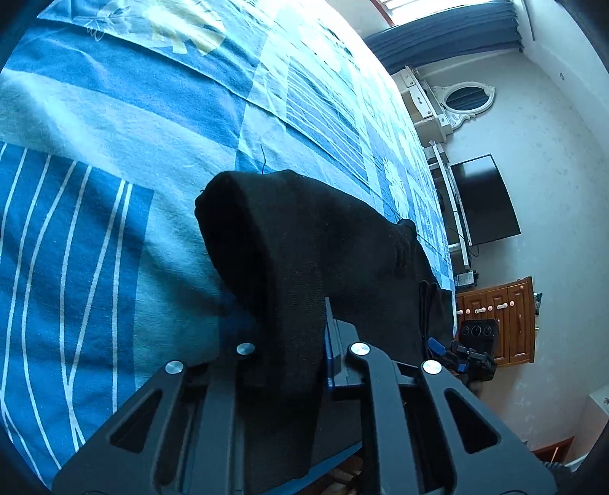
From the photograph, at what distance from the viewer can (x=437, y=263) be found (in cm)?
59.4

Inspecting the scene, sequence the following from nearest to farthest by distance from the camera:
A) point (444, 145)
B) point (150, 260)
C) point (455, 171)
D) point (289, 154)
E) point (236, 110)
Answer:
point (150, 260)
point (236, 110)
point (289, 154)
point (455, 171)
point (444, 145)

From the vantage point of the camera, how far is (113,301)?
0.066 metres

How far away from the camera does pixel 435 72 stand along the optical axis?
2.358m

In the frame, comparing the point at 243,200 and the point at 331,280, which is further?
the point at 331,280

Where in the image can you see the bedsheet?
(95, 190)

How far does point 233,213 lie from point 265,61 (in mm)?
196

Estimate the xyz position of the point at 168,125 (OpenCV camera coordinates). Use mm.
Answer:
(-73, -64, 98)

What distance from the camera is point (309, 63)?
263mm

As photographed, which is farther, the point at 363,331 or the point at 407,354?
the point at 407,354

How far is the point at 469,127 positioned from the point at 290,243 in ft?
10.035

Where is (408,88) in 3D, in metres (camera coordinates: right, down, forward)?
(1.278, -1.919, 2.175)

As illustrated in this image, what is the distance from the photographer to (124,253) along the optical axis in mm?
73

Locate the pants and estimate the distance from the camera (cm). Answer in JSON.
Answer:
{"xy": [304, 266], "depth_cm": 9.2}

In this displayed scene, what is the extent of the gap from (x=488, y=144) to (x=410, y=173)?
2317mm

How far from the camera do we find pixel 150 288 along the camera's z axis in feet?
0.261

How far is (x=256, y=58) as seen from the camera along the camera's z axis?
0.169 meters

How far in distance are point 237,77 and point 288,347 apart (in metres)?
0.191

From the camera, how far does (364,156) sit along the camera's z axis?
30.5cm
